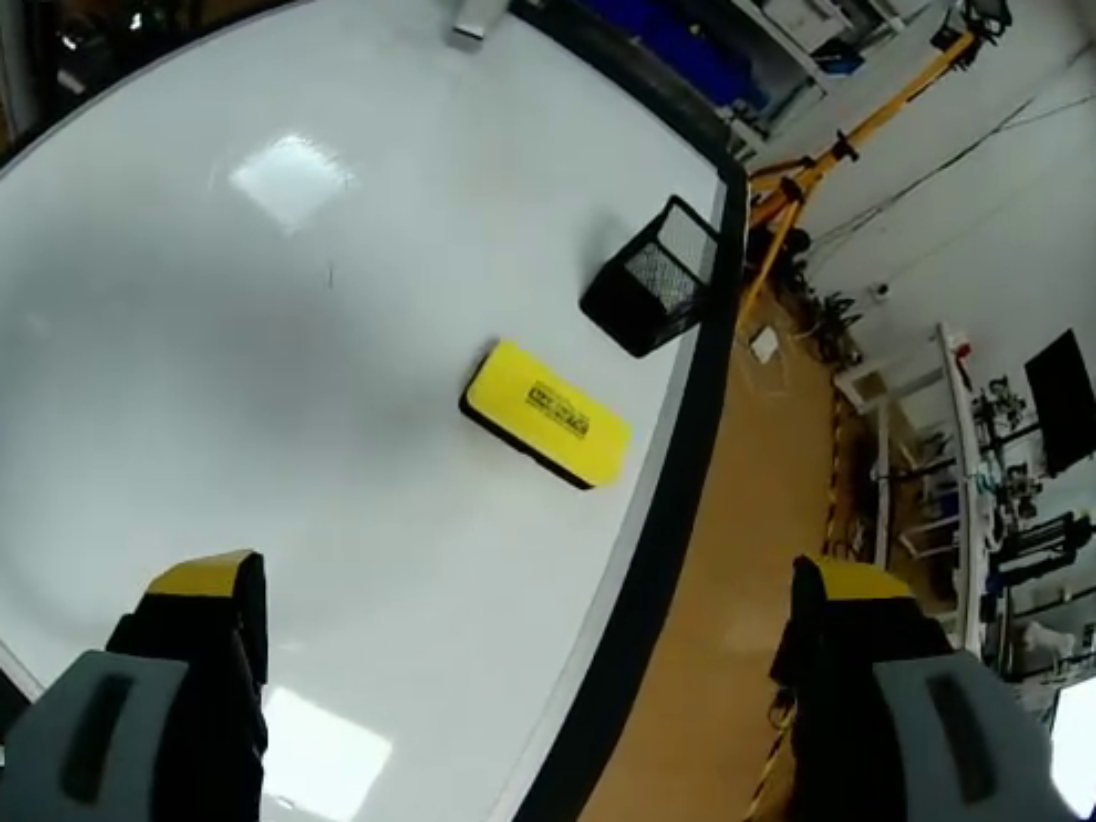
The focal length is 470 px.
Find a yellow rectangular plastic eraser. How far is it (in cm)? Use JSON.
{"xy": [521, 399], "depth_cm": 28.2}
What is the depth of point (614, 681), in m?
0.260
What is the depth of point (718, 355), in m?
0.443
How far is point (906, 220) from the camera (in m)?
1.865
